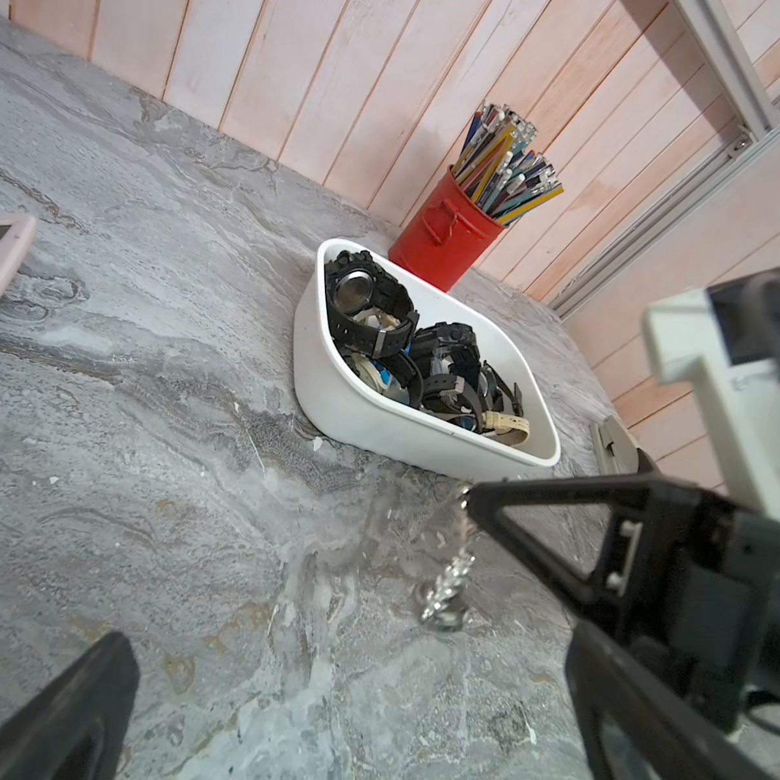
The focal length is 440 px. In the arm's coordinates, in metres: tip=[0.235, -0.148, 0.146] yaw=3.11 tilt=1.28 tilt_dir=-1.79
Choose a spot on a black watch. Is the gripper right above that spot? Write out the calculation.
Black watch: at (359, 285)
Where the gripper would land: (173, 738)
Gap right in the image ~ 0.051 m
Gap up in the image ~ 0.261 m
Image right, in the arm's axes = (cos(yaw), sin(yaw)) = (cos(3.11), sin(3.11)) = (-1.000, 0.032)
Image up, in the arm's axes = (-sin(yaw), cos(yaw)) = (-0.032, -1.000)
Move = gap right * image right + gap up * image up = 0.051 * (-1.000, 0.032) + 0.261 * (-0.032, -1.000) = (-0.059, -0.259) m
Target = tip + move = (0.235, -0.148) + (-0.059, -0.259) = (0.176, -0.407) m
Distance to move = sqrt((-0.059)**2 + (-0.259)**2) = 0.266 m
Lined up (within 0.02 m)? 0.266 >= 0.02, so no
